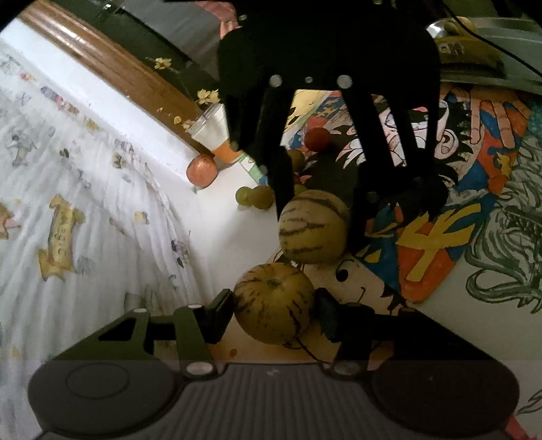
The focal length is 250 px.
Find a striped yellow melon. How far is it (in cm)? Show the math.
Location: (313, 223)
Endpoints: (308, 263), (317, 190)
Apparent size = sqrt((317 - 308)^2 + (263 - 190)^2) = 74 px
Actual size: about 4.7 cm
Depth = focal length * actual size / apparent size = 250 * 4.7 / 74 = 15.9 cm
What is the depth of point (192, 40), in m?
0.532
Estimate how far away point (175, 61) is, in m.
0.550
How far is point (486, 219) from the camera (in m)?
0.105
